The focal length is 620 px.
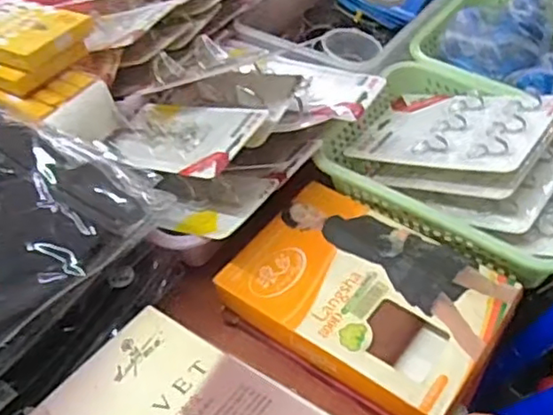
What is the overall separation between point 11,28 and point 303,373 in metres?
0.493

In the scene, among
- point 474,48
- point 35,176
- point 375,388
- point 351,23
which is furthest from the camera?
point 351,23

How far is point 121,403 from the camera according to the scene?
48.6 cm

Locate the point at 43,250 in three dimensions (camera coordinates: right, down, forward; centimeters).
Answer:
(-19.3, 3.6, 53.8)

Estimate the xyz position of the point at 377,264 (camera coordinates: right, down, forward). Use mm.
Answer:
(102, 57, 611)

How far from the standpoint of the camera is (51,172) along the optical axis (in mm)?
595

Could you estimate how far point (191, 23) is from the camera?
31.02 inches

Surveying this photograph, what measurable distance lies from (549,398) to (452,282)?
0.139 m

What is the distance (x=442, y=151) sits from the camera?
0.648m

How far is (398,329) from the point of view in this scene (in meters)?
0.566

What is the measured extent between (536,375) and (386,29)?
52.0 centimetres

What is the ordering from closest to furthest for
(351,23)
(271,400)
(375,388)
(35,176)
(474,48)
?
1. (271,400)
2. (375,388)
3. (35,176)
4. (474,48)
5. (351,23)

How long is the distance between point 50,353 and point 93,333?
41 millimetres

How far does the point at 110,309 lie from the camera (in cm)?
60.1

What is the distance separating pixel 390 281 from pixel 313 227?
10.3 cm

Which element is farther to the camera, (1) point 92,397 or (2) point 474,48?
(2) point 474,48

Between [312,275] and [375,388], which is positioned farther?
[312,275]

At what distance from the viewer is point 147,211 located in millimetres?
566

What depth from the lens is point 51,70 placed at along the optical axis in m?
0.719

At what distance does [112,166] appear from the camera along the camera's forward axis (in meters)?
0.612

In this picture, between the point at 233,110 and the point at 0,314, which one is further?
the point at 233,110

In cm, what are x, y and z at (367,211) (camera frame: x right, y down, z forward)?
(9.9, 0.5, 66.2)

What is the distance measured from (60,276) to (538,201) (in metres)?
0.467
